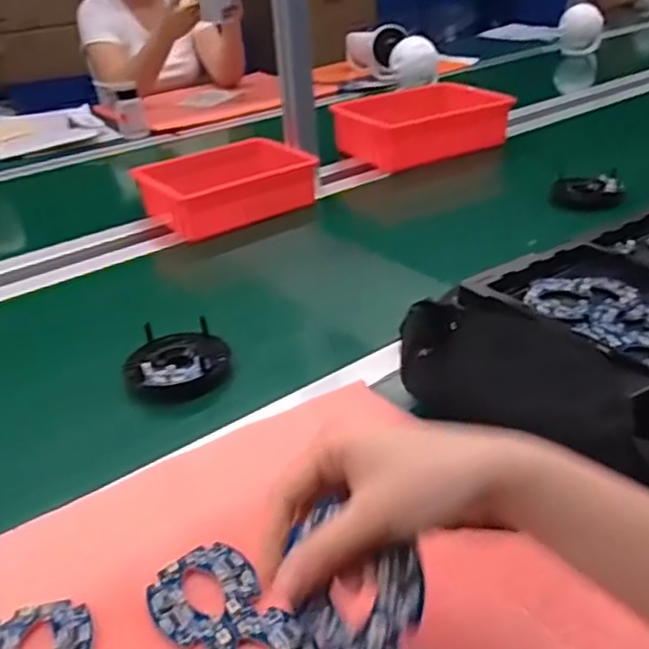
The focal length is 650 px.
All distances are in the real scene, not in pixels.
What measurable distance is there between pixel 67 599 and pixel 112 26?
1657 mm

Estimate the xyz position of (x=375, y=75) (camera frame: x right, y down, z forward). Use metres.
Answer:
(0.149, -0.728, 1.912)

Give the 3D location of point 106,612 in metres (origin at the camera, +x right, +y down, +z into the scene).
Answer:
(-0.137, 0.181, 0.411)

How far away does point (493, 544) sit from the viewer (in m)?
0.433

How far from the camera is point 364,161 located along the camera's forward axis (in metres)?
1.220

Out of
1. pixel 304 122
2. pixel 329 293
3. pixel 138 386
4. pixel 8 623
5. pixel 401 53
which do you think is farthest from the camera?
pixel 401 53

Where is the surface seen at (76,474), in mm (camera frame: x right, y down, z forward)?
(-364, 221, 960)

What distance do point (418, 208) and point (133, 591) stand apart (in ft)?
3.056

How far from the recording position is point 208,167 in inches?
39.66

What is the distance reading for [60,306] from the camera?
95.4 cm

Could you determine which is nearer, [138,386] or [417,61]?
[138,386]

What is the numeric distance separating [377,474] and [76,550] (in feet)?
0.911

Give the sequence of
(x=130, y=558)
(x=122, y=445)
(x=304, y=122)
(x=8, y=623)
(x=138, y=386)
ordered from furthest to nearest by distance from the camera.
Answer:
(x=304, y=122) > (x=122, y=445) > (x=138, y=386) > (x=130, y=558) > (x=8, y=623)

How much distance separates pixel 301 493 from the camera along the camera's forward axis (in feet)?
1.073

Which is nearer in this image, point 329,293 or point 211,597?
point 211,597

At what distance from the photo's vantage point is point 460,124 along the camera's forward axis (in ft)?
3.836

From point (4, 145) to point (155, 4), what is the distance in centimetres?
67.5

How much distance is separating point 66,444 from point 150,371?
1.365 ft

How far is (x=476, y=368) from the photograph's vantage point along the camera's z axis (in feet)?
1.805

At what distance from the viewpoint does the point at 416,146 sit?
3.784 feet

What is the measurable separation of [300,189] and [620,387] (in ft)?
2.184

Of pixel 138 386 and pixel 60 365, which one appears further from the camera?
pixel 60 365

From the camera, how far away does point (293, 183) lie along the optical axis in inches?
40.07
